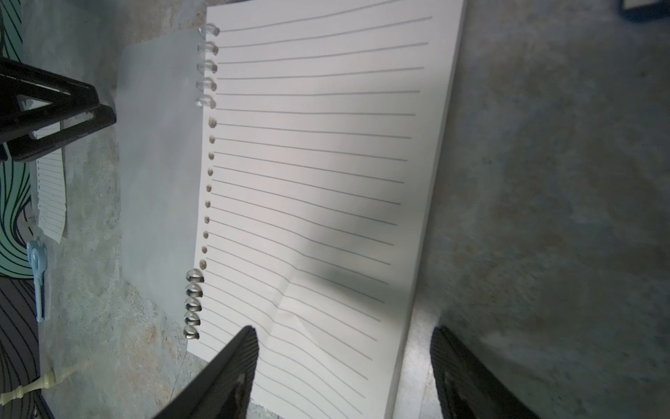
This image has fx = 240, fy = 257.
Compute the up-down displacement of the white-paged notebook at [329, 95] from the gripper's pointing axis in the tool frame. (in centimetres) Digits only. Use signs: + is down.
-8.2
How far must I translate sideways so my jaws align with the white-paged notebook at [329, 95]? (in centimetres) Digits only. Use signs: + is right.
-0.6
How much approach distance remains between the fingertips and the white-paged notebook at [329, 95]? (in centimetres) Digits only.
6.5
